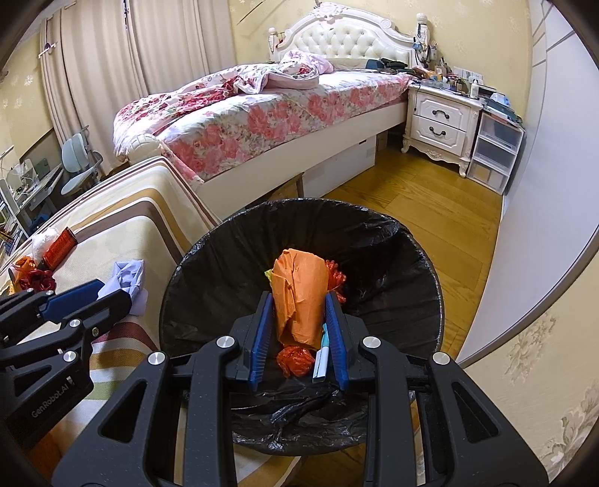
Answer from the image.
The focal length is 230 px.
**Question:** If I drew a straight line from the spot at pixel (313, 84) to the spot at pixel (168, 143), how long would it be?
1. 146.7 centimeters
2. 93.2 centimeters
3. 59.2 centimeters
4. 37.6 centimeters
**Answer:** 3.

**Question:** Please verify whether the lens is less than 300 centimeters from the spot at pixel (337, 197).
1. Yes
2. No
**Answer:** 1.

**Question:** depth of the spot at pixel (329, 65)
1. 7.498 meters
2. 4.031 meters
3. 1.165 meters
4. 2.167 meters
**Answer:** 3.

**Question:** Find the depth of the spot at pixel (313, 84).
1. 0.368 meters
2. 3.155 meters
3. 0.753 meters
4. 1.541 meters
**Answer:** 3.

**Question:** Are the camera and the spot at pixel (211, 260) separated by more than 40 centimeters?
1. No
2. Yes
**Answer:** 1.

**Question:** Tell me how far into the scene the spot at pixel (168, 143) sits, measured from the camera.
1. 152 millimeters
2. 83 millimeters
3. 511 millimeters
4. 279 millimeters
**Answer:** 3.

